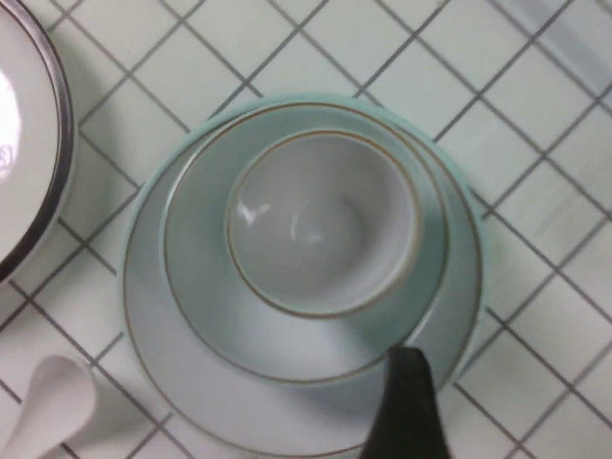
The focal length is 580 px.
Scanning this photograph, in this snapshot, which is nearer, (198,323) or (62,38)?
(198,323)

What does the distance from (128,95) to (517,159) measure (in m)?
0.21

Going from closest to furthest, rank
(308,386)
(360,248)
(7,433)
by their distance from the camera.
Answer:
1. (308,386)
2. (360,248)
3. (7,433)

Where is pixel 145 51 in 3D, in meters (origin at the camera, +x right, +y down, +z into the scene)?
(-0.085, -0.094, 0.313)

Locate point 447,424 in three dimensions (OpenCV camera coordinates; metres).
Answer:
(0.073, 0.101, 0.295)

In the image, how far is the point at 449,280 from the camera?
0.28m

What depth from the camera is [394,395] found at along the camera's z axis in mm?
92

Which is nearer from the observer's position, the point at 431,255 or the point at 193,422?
the point at 431,255

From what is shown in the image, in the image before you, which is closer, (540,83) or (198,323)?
(198,323)

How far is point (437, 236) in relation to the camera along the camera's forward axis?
252 millimetres

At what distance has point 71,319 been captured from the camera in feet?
0.99

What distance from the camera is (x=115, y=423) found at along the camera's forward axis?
0.975ft

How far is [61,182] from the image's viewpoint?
285 mm

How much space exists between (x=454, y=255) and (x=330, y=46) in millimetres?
129

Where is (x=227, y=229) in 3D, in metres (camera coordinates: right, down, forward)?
(-0.029, 0.000, 0.218)

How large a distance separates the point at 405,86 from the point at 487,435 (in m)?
0.19

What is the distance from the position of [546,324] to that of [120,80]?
25.8 cm

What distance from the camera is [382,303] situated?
0.850 ft

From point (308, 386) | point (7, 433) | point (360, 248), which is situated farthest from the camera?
point (7, 433)

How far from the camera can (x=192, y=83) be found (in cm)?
31.1

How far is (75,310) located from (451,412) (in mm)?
201

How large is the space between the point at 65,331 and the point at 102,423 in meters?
0.05

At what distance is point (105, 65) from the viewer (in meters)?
0.31
